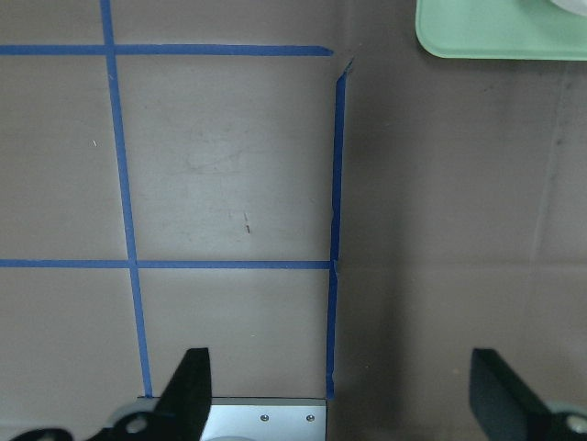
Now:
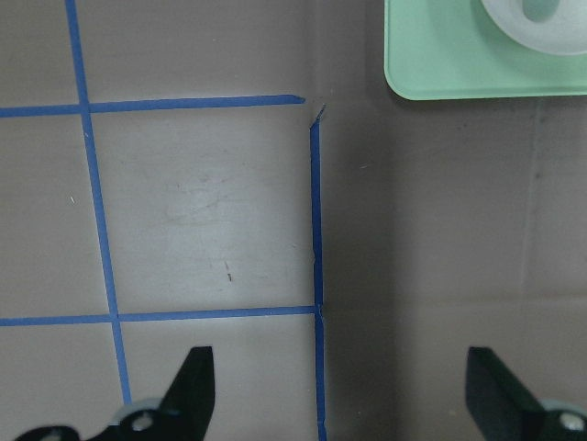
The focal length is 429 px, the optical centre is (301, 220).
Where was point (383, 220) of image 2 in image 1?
[403, 178]
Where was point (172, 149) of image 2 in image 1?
[197, 96]
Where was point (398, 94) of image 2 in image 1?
[428, 50]
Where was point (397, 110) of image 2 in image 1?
[425, 68]
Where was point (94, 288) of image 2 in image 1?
[114, 233]
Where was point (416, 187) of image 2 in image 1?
[438, 148]
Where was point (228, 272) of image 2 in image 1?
[247, 224]
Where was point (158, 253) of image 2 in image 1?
[178, 201]
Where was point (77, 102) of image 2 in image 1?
[102, 43]
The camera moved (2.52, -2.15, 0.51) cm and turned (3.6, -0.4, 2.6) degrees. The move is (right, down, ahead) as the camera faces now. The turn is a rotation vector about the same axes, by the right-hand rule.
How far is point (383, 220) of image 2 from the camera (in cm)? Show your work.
Match in image 1: (403, 178)
Lens distortion: small
With the camera's turn undone = (403, 178) rotated by (-3.6, 0.4, -2.6) degrees = (404, 200)
Shift in x = 404 - 383 = 21 px
Pixels from centre = 404 - 301 = 103 px
Depth = (focal length * move right - pixels from centre * move ahead) / shift = (429 * 2.52 - 103 * 0.51) / 21 = (1081.08 - 52.53) / 21 = 1028.55 / 21 = 49.0 cm
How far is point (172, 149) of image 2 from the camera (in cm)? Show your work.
Match in image 1: (197, 96)
Lens distortion: small
With the camera's turn undone = (197, 96) rotated by (-3.6, 0.4, -2.6) degrees = (197, 130)
Shift in x = 197 - 172 = 25 px
Pixels from centre = 197 - 301 = -104 px
Depth = (focal length * move right - pixels from centre * move ahead) / shift = (429 * 2.52 - (-104) * 0.51) / 25 = (1081.08 - (-53.04)) / 25 = 1134.12 / 25 = 45.4 cm
